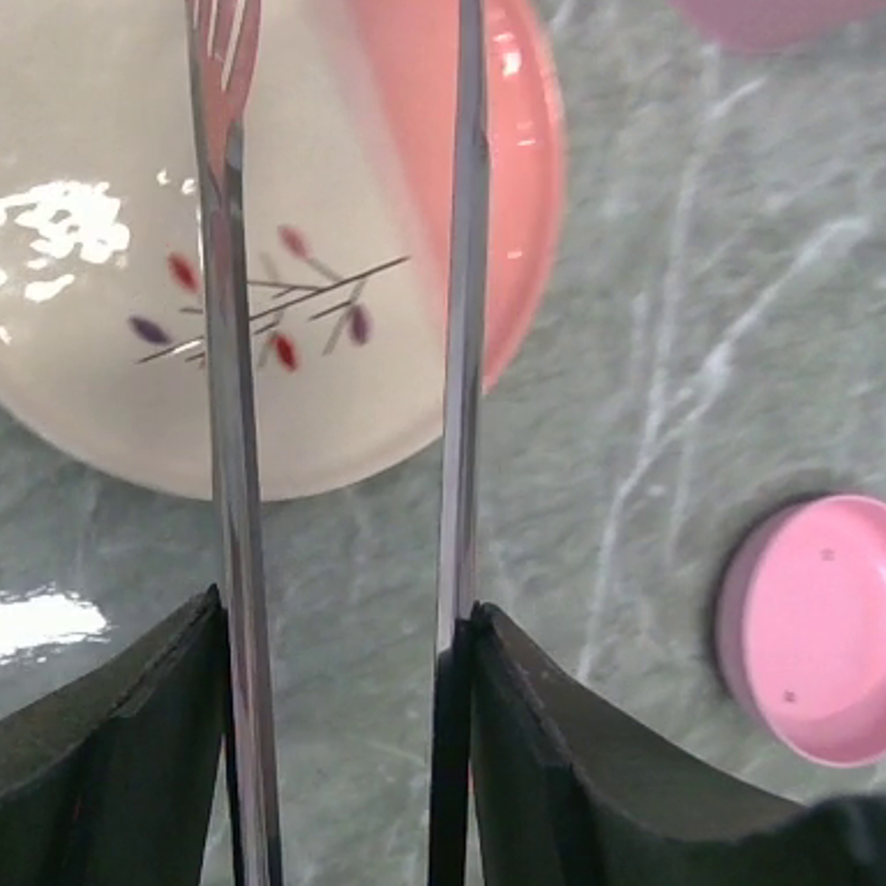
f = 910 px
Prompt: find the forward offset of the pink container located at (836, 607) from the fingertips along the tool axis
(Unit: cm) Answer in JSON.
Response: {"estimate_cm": 13.8}

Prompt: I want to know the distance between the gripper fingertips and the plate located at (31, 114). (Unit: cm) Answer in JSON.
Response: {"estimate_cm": 19.2}

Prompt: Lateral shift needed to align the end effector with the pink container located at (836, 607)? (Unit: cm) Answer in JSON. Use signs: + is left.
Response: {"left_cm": -20.1}

